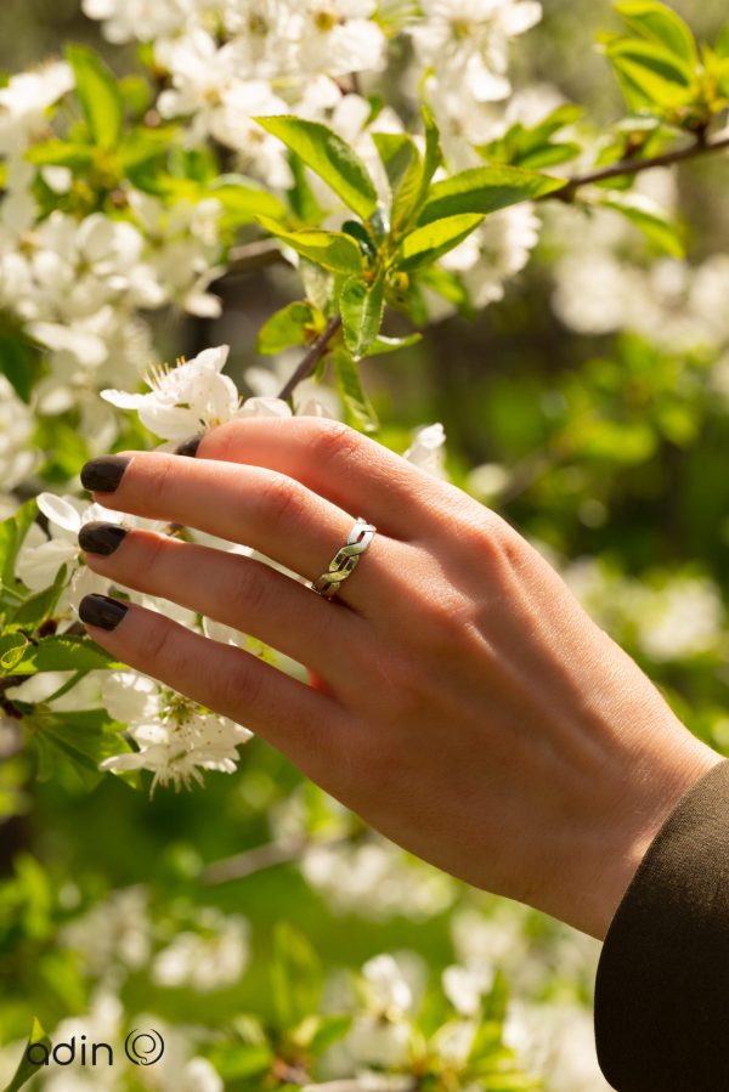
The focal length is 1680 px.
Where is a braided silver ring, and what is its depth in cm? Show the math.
Location: (345, 559)
Endpoints: (321, 594), (369, 524)
Span in the image = sqrt((369 - 321)**2 + (594 - 524)**2) = 85 px
Real span ~ 1.9 cm
Depth = focal length * real span / span in the image = 1680 * 1.9 / 85 = 37.6 cm
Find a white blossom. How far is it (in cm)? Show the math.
Location: (169, 731)
Endpoints: (103, 697), (235, 767)
Span in the image = sqrt((235 - 103)**2 + (767 - 697)**2) = 149 px
Real span ~ 3.7 cm
Depth = focal length * real span / span in the image = 1680 * 3.7 / 149 = 41.7 cm
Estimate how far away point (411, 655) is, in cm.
38.6
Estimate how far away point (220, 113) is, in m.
0.55
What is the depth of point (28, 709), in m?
0.42
